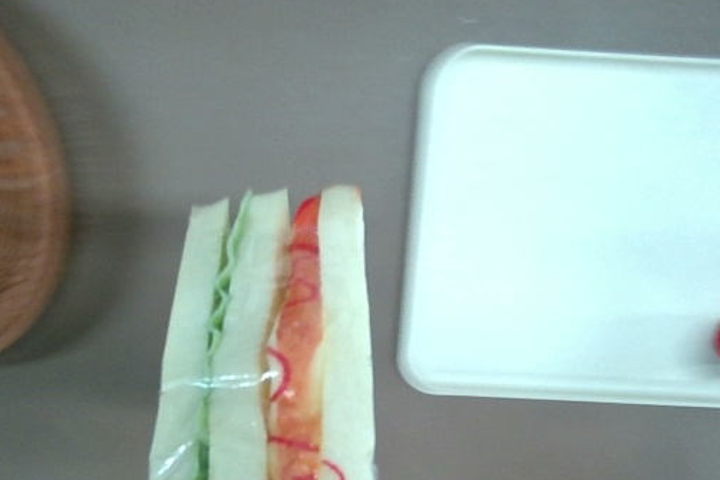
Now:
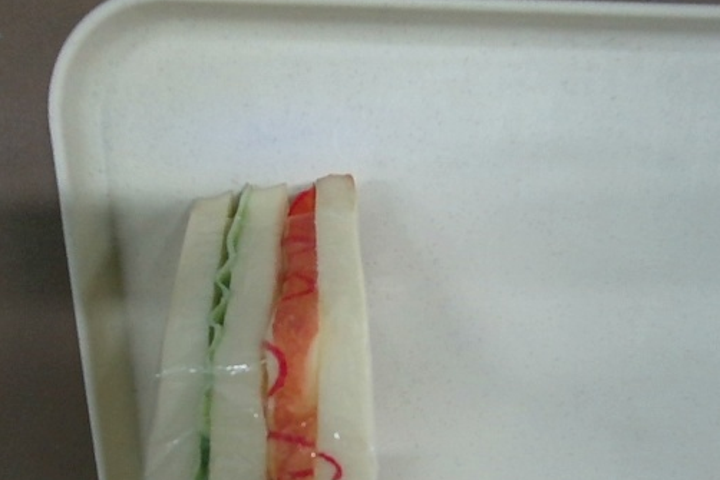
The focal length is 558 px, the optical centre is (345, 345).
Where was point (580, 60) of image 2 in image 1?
[644, 80]
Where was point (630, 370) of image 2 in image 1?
[653, 224]
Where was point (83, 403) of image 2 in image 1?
[408, 219]
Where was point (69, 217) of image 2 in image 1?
[421, 135]
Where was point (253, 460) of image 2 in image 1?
moved
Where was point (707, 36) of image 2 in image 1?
[703, 72]
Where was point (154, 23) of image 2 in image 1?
[470, 59]
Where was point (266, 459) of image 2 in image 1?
moved
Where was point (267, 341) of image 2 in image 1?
moved
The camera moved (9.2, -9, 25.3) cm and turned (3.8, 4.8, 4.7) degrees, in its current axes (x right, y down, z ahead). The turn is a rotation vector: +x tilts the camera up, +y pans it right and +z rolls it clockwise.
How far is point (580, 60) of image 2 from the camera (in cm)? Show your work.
Same point in image 1: (644, 80)
Lens distortion: small
Without the rotation = (644, 80) rotated by (-3.8, -4.8, -4.7) degrees = (559, 113)
Parallax in y = 113 − 60 = 53 px
Pixels from centre = 113 − 345 = -232 px
Depth = (focal length × move down − pixels from centre × move ahead) / parallax = (558 × (-9) − (-232) × 25.3) / 53 = (-5022 − (-5869.6)) / 53 = 847.6 / 53 = 16.0 cm
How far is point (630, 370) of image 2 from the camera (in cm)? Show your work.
Same point in image 1: (653, 224)
Lens distortion: small
Without the rotation = (653, 224) rotated by (-3.8, -4.8, -4.7) degrees = (582, 245)
Parallax in y = 245 − 370 = -125 px
Pixels from centre = 245 − 345 = -100 px
Depth = (focal length × move down − pixels from centre × move ahead) / parallax = (558 × (-9) − (-100) × 25.3) / (-125) = (-5022 − (-2530)) / (-125) = -2492 / (-125) = 19.9 cm
